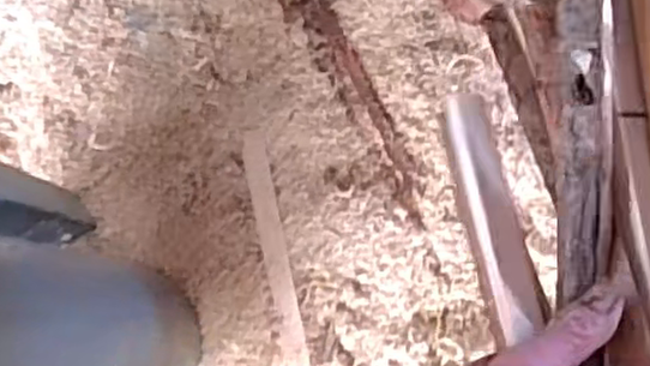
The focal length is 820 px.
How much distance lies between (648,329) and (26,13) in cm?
48.4

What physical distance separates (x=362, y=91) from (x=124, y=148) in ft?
0.61

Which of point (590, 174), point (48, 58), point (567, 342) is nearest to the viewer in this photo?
point (567, 342)

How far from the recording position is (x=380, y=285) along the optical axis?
0.66 m

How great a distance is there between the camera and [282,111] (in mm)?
632

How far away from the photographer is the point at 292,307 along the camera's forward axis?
654 millimetres

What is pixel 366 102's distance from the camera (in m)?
0.65

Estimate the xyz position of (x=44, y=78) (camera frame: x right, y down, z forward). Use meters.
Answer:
(-0.216, -0.080, 0.633)

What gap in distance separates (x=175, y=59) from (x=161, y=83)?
2.1 centimetres

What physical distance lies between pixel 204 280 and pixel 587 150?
1.038 ft

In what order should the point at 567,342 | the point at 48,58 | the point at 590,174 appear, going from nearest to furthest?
the point at 567,342, the point at 590,174, the point at 48,58

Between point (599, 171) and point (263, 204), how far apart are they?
29.4 cm

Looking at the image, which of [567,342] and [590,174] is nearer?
[567,342]

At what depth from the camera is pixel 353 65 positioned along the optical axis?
2.107 feet

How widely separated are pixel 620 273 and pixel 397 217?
0.888 feet

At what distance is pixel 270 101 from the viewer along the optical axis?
2.061ft

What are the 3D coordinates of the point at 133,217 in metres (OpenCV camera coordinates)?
(-0.142, 0.026, 0.600)

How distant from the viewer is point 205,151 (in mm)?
624

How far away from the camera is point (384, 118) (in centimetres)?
64.5

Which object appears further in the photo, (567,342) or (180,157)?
(180,157)

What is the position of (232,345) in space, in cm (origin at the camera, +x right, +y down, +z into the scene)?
(-7.5, 13.0, 65.2)

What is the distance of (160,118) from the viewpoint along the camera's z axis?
0.62m
